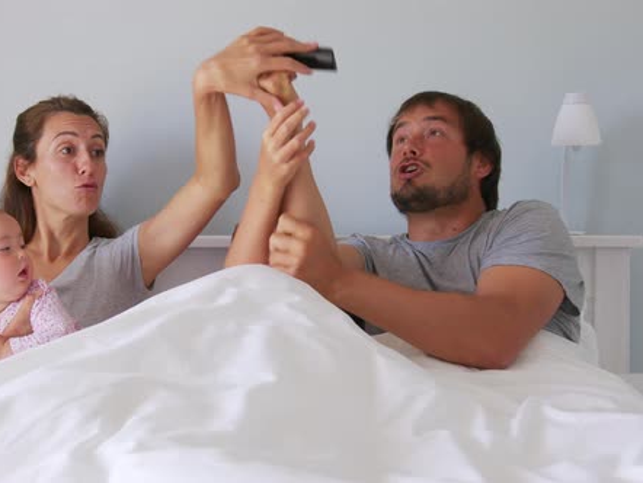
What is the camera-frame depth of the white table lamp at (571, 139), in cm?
199.9
